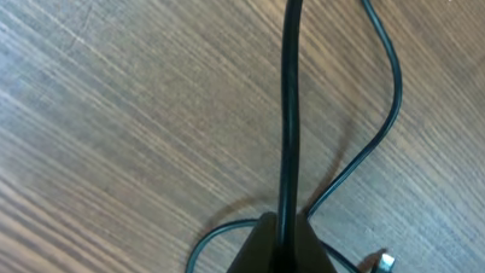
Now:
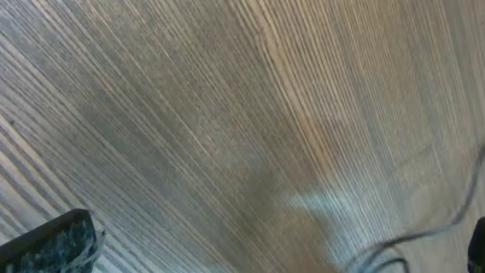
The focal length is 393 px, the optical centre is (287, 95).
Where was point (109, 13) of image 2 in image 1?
out of view
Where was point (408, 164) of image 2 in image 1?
out of view
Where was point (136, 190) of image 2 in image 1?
[37, 133]
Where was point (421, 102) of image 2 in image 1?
out of view
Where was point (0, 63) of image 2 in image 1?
out of view
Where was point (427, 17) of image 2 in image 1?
out of view
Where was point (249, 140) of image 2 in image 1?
[181, 44]
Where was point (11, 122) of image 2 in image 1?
out of view
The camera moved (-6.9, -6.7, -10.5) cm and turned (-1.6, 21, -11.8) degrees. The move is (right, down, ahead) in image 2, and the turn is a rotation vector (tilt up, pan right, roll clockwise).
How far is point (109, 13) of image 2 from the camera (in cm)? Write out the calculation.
In image 1: out of view, so can't triangulate
Depth ≈ 18.1 cm
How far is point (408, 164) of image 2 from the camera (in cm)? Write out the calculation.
In image 1: out of view, so can't triangulate
Depth ≈ 32.3 cm
